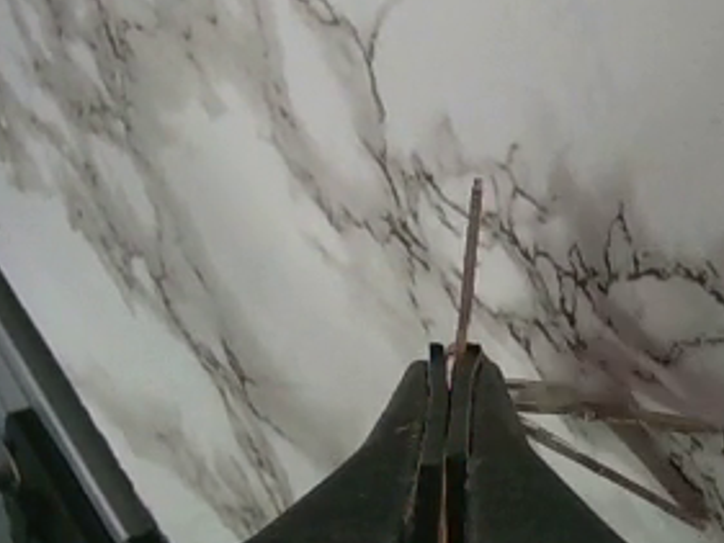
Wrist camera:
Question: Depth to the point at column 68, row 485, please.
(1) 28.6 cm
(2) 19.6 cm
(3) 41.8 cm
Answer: 3

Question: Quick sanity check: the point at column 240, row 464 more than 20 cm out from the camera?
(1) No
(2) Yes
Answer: 2

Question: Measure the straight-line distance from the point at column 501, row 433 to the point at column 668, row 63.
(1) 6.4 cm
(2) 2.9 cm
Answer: 1

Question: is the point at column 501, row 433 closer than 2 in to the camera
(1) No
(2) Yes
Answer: 1

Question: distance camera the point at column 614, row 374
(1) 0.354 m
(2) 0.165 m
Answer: 2

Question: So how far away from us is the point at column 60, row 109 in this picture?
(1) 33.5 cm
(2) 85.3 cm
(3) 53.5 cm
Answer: 1

